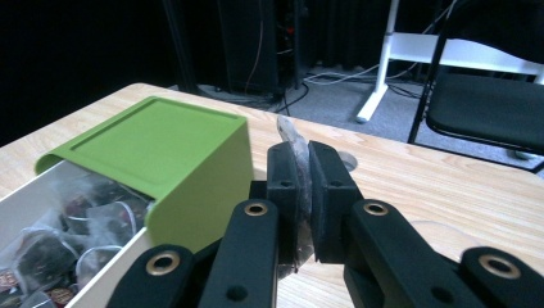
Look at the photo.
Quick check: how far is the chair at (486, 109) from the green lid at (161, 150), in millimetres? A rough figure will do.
921

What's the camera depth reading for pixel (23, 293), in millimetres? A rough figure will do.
209

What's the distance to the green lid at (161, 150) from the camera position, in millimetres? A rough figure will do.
246

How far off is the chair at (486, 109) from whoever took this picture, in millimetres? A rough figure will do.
803

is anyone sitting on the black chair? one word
No

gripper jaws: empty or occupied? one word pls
Occupied

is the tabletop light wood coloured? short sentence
Yes, the tabletop has a light wood look.

